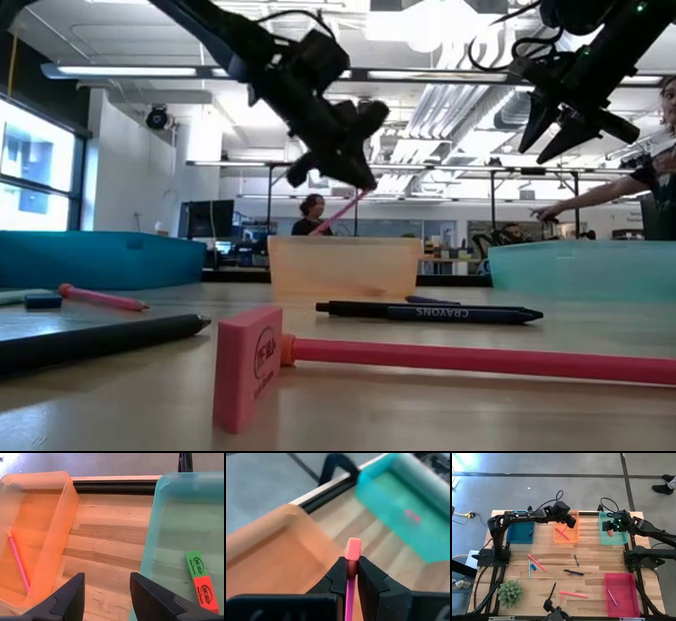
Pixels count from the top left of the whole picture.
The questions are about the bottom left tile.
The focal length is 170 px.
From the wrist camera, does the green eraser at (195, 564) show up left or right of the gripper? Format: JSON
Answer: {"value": "right"}
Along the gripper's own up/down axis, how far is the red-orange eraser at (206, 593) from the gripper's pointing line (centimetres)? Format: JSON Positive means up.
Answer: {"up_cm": -8.3}
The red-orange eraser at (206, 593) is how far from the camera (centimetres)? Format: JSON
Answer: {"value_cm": 23.4}
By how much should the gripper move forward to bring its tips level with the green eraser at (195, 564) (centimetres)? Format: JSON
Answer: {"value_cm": 13.2}
